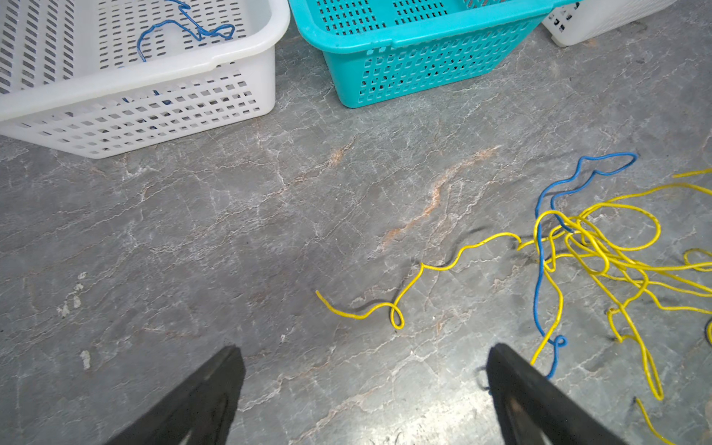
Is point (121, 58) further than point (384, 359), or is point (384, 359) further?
point (121, 58)

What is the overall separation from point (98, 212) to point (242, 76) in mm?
192

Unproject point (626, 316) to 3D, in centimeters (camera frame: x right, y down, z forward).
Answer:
(24.3, 8.4, 23.0)

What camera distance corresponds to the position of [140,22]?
1.027 ft

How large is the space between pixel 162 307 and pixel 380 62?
0.277 metres

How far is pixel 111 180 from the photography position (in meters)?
0.254

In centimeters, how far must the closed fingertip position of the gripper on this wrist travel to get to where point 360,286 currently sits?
13.8

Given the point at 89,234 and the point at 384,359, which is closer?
the point at 384,359

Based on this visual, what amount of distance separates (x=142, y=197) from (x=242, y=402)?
0.677 feet

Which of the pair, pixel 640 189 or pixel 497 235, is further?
pixel 640 189

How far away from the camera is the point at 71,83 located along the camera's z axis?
159 mm

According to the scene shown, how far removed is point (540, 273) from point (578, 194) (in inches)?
4.58

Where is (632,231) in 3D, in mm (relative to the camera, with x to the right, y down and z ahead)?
(280, 12, 258)

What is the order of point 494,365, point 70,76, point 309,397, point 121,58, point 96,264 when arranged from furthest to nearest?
point 121,58 → point 70,76 → point 96,264 → point 309,397 → point 494,365

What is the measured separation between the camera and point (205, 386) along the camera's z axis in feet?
0.243

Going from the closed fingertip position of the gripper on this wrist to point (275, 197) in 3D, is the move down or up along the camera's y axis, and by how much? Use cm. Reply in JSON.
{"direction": "up", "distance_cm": 7.2}

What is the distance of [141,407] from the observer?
199mm

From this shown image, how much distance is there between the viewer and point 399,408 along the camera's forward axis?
204 millimetres

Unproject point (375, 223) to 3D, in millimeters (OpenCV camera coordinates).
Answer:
(15, 4, 250)

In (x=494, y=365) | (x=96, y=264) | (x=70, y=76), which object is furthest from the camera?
(x=70, y=76)

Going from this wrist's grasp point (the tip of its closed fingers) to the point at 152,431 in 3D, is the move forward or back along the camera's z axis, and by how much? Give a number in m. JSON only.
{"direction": "back", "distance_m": 0.036}

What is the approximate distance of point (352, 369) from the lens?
211 mm

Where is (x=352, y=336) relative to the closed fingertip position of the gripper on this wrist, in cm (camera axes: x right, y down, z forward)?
(-0.6, 4.5, 12.5)

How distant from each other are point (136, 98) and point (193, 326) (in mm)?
178

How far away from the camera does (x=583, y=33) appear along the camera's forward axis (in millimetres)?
305

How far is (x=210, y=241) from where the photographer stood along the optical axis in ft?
0.785

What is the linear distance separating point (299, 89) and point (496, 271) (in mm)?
284
